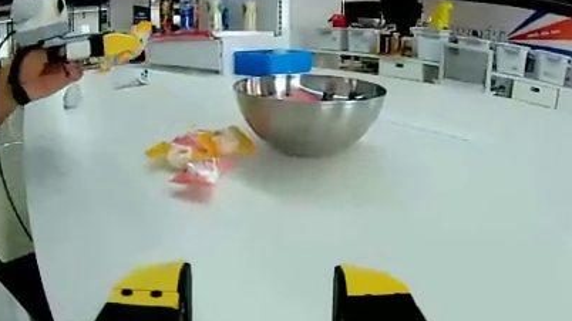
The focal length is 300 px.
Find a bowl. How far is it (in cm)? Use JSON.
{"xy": [306, 114], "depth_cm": 30.6}
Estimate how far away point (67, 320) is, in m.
0.126
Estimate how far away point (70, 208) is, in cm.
25.0
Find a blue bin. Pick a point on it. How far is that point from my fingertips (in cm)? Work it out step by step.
Where the fingertips would meet: at (293, 243), depth ≈ 12.8 cm
Blue bin: at (252, 63), depth ≈ 108.4 cm
Forward = object depth - fingertip depth = 108.4 - 12.8 = 95.6 cm
Right of the fingertips ≈ -7.0 cm
Down from the fingertips ≈ -26.9 cm
Total distance = sqrt(forward^2 + right^2 + down^2) = sqrt(95.6^2 + (-7.0)^2 + (-26.9)^2) = 99.6 cm
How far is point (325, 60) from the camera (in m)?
3.209
